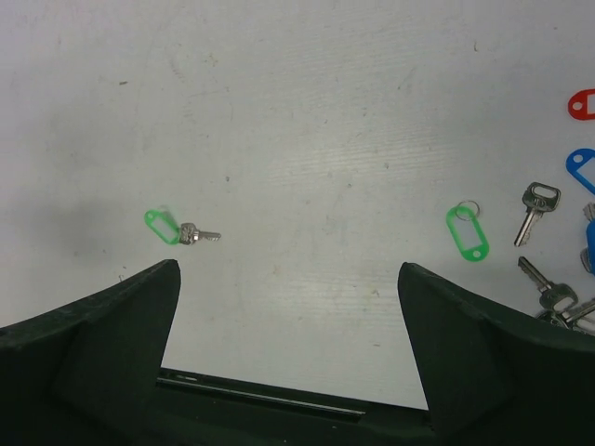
<question>gripper has to go left to reach the bare silver key at (x=191, y=234)? (yes/no)</question>
<answer>yes</answer>
<question>How far should the end effector advance along its axis to be level with the green tag at (x=469, y=239)? A rough figure will do. Reply in plain English.</question>
<answer>The approach depth from the fingertips to the green tag at (x=469, y=239) is about 4 inches.</answer>
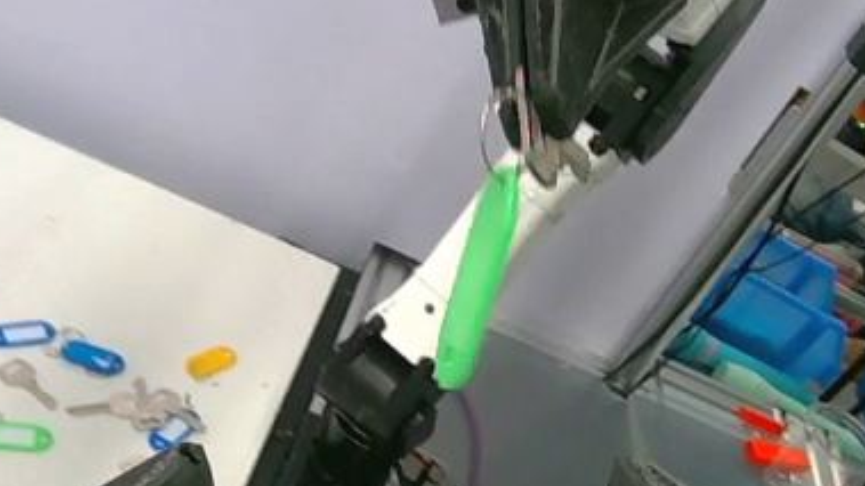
<question>gripper has to go left to reach the green tag at (x=496, y=213)? (yes/no)</question>
<answer>no</answer>
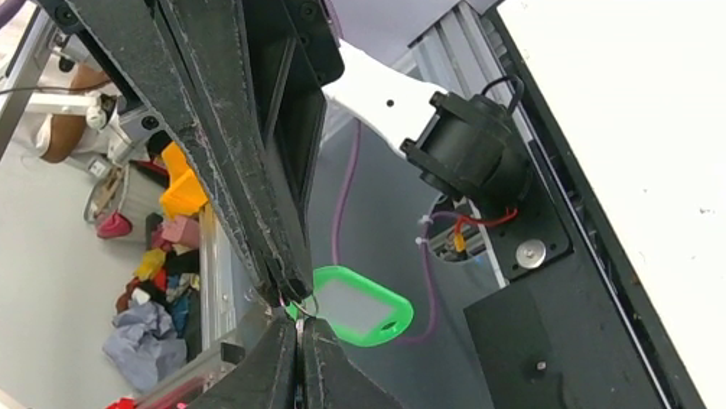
<question>gripper has to go left to reach the green tag at (x=365, y=314)? (yes/no)</question>
<answer>no</answer>
